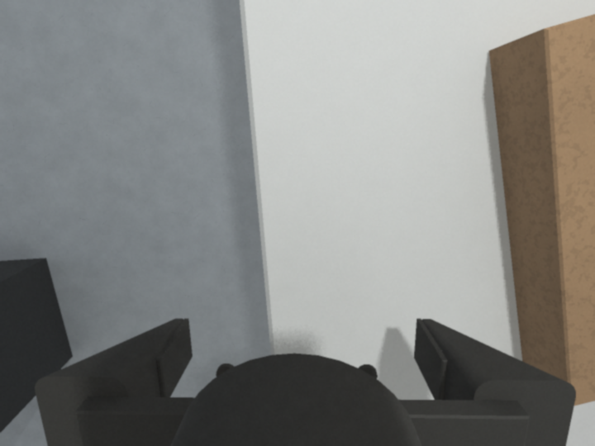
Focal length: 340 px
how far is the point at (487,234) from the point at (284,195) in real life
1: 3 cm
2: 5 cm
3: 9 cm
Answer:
3
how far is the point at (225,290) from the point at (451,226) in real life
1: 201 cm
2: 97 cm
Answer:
2
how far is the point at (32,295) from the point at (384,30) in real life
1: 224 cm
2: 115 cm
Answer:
2
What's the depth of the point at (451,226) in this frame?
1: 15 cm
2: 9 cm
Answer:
1
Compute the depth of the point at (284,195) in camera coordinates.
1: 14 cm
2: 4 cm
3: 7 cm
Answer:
1
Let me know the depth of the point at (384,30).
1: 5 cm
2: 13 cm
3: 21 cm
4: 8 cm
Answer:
2
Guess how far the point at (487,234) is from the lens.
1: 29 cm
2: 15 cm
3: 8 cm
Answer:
2
